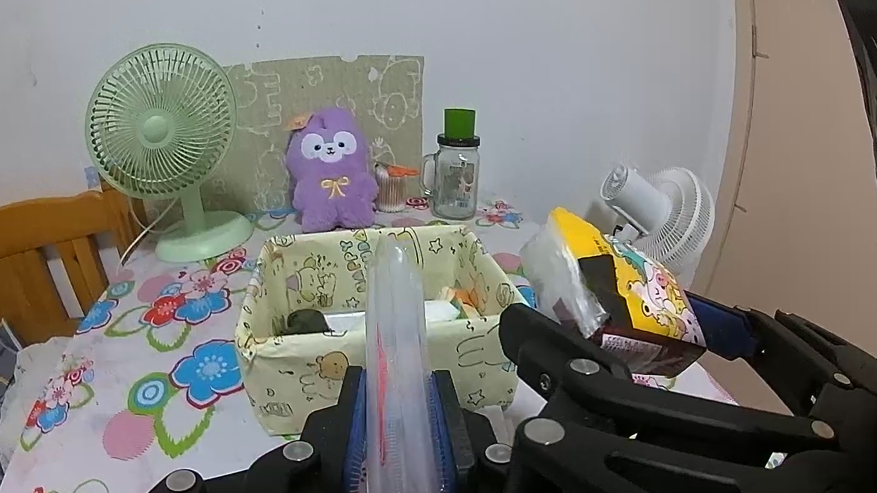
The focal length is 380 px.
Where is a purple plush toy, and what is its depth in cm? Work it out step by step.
Pixel: (326, 154)
Opposite edges: (292, 176), (368, 164)
Apparent span = √((368 - 292)² + (176 - 164)²) = 77 px
True span ≈ 12.6 cm
Depth = focal length × true span / apparent span = 380 × 12.6 / 77 = 62.2 cm
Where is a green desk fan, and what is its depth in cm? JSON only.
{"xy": [159, 123], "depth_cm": 37.8}
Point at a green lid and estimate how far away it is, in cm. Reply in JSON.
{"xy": [460, 120], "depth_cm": 57.0}
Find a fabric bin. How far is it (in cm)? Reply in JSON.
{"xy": [291, 377], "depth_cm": 22.5}
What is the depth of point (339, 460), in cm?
7.2
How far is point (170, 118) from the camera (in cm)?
38.5
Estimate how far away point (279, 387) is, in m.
0.229
